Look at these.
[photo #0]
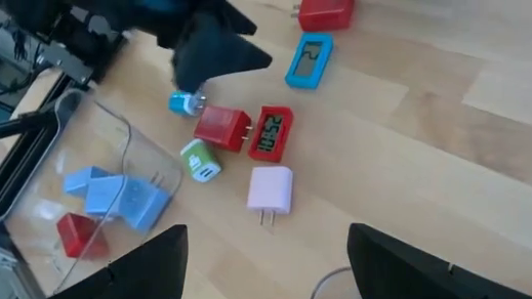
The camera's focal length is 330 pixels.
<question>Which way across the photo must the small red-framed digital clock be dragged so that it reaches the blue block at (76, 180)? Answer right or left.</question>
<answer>left</answer>
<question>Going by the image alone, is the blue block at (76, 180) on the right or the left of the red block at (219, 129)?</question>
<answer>left</answer>
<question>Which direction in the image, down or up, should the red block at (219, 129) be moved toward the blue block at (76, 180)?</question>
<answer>down</answer>
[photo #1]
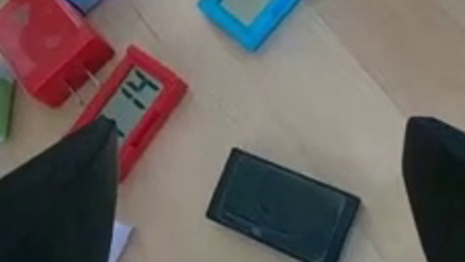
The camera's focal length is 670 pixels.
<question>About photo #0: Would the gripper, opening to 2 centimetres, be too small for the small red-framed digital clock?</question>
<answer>yes</answer>
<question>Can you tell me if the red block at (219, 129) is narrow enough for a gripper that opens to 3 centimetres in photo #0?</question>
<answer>no</answer>
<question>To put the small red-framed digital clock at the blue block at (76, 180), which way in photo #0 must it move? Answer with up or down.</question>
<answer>down</answer>
